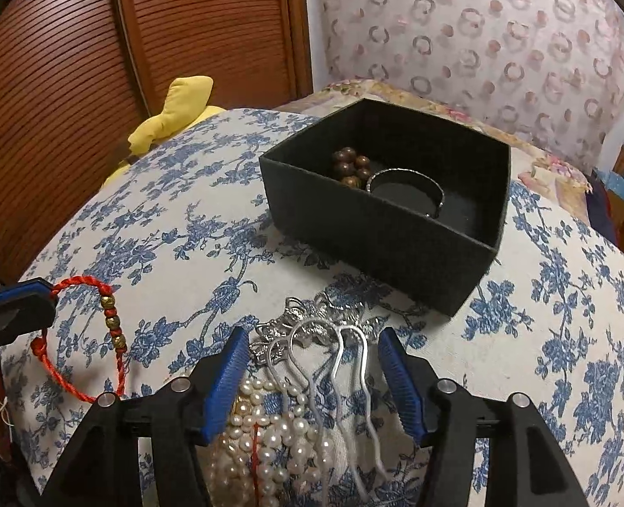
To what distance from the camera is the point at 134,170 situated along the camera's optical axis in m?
0.280

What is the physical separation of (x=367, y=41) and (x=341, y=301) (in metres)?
2.121

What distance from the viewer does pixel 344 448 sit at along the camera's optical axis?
9.4 centimetres

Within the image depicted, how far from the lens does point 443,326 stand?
0.128 metres

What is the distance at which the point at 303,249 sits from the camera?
0.558ft

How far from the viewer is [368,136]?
0.216 metres

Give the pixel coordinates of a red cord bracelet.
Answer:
[113, 334]

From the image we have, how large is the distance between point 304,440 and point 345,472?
0.96 inches

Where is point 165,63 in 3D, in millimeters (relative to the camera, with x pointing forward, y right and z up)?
(575, -450, 594)

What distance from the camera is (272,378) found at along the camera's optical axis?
0.119 metres

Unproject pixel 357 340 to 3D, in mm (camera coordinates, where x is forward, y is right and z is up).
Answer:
(128, 23, -44)

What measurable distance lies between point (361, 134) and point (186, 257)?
6.81 inches

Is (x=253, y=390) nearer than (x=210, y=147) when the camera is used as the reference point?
Yes

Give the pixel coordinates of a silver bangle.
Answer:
[407,179]

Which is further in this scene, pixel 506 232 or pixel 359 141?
pixel 359 141

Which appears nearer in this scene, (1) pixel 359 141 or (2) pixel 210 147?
(1) pixel 359 141

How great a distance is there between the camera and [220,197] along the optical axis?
214 millimetres

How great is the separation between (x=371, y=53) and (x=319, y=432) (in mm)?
2185

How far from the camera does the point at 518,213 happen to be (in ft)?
0.593

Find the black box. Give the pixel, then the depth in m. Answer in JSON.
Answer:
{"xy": [385, 239], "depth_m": 0.122}
